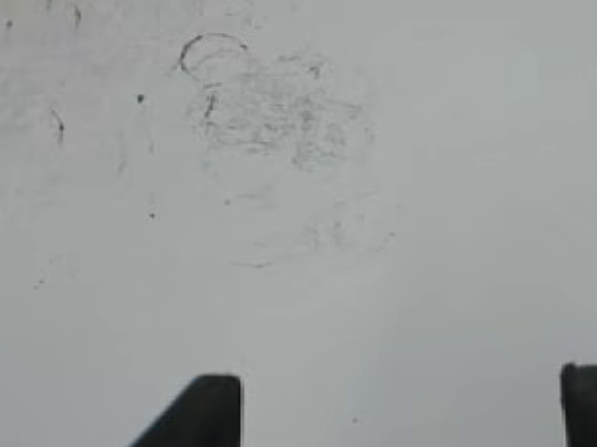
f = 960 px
The camera depth at the spot at pixel x=538, y=14 is 45.3 cm.
Measured in 3D, the distance from the spot at pixel x=266, y=329 to the spot at pixel x=538, y=14 is 20.9 cm.
The spot at pixel x=487, y=235 appears at a camera distance of 38.4 cm.
Of the spot at pixel x=18, y=48 and the spot at pixel x=462, y=384, the one nearer the lens is the spot at pixel x=462, y=384.
From the spot at pixel x=462, y=384 to the spot at pixel x=170, y=95 it is 17.5 cm.
The camera depth at the spot at pixel x=266, y=329 is 35.9 cm.
Taking depth into account, the spot at pixel x=28, y=130 and the spot at pixel x=18, y=48 are 4.6 cm apart.
The z-distance from the camera to the spot at pixel x=28, y=130 is 40.6 cm.
